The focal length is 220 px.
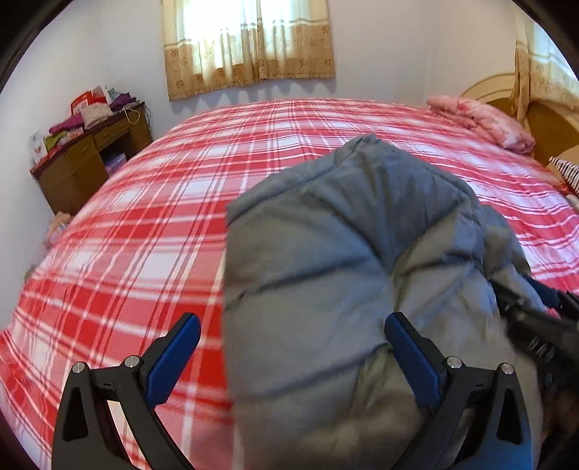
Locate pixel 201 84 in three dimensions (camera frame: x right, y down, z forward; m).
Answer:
(-0.800, -1.435, 1.452)

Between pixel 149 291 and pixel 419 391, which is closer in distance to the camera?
pixel 419 391

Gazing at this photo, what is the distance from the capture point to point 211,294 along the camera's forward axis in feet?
0.630

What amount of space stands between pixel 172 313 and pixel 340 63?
7.049ft

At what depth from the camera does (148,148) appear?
611 millimetres

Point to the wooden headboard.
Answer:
[553, 123]

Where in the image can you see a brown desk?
(83,159)

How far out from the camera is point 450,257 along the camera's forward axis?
5.45 inches

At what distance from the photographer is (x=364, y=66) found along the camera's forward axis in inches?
55.97

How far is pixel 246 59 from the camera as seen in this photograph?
1336 millimetres

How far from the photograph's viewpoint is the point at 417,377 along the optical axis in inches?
2.62

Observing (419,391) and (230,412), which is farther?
(230,412)

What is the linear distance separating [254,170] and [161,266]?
0.746ft

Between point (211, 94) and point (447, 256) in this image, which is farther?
point (211, 94)

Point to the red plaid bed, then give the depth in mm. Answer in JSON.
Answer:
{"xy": [145, 235], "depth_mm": 259}

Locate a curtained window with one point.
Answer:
(245,43)

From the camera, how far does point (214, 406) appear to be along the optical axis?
0.120m

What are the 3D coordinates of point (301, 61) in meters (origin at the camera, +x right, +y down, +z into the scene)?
(0.071, -1.562, 1.388)

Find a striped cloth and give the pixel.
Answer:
(569, 170)

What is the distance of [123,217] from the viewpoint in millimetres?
295

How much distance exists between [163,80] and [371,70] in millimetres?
1910

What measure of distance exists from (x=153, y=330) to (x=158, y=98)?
7.617ft

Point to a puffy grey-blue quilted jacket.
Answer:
(343, 235)
